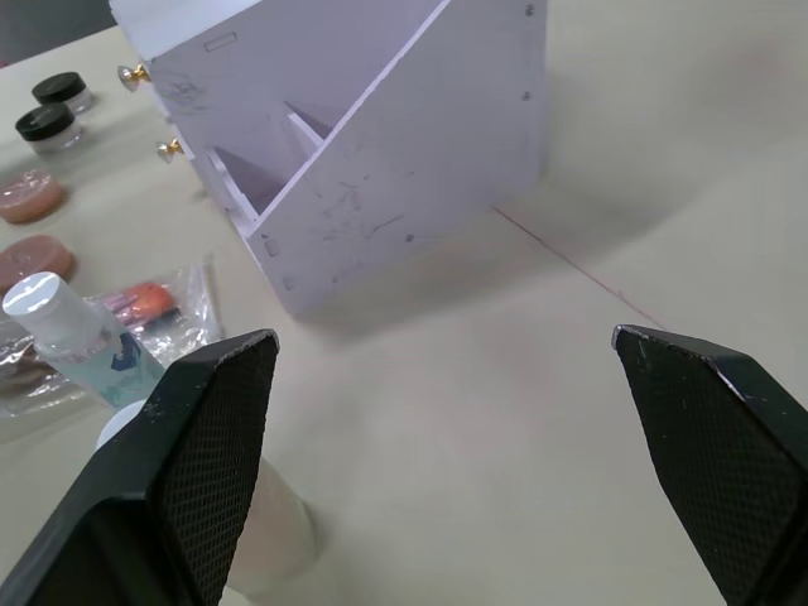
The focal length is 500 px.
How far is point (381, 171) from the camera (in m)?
0.25
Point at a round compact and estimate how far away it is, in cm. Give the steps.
Position in the image: (48, 126)
Opposite edges: (29, 142), (71, 114)
Size in the image = √((71 - 29)² + (142 - 114)²) = 50 px
Actual size ≈ 4.8 cm
Distance from the camera = focal length · actual size / size in the image = 500 · 4.8 / 50 = 48.0 cm
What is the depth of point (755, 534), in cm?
6.3
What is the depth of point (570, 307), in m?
0.25
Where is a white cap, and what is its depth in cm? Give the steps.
Position in the image: (41, 302)
Opposite edges: (19, 283), (86, 344)
Size in the image = √((86 - 19)² + (344 - 283)²) = 91 px
Actual size ≈ 3.2 cm
Distance from the camera = focal length · actual size / size in the image = 500 · 3.2 / 91 = 17.6 cm
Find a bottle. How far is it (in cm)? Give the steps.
Position in the image: (80, 337)
Opposite edges: (55, 367), (110, 312)
Size in the image = √((110 - 55)² + (367 - 312)²) = 78 px
Actual size ≈ 2.9 cm
Distance from the camera = focal length · actual size / size in the image = 500 · 2.9 / 78 = 18.6 cm
